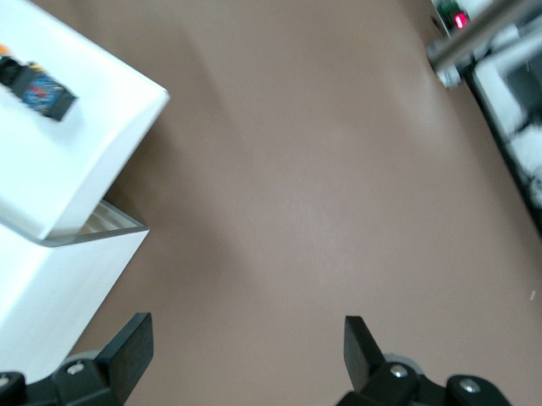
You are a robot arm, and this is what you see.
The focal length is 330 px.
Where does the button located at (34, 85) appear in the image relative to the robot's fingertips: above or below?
Above.
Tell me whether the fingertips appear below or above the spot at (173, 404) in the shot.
Above.
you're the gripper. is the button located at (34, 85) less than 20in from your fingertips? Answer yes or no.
Yes.
